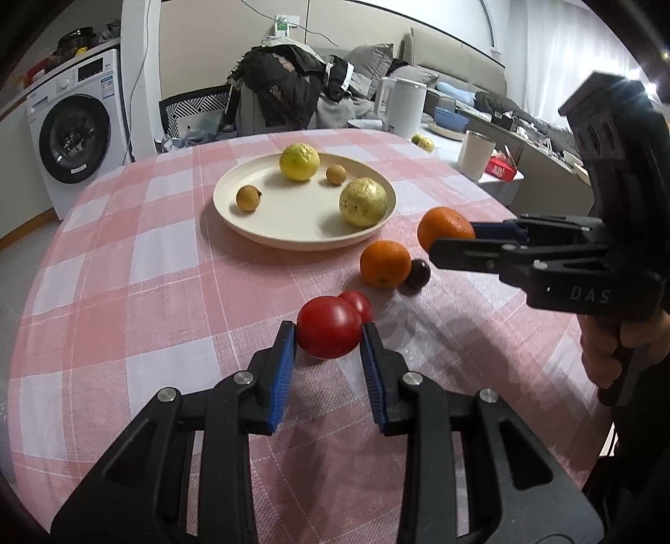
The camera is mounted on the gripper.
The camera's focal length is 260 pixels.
Please tell me the depth of the surface at (475, 412) as seen from the camera. Roughly is fine. Answer in a sentence.
It's roughly 6 centimeters from the lens.
Give the 3D distance separating the surface at (477, 214) and the surface at (256, 119). Roughly is fine. Tell me briefly.
~105 centimeters
Judging from the image, how far is the surface at (226, 371) from the surface at (475, 412)? Roughly is fine. Answer in a sentence.
I'd say 14 centimeters.
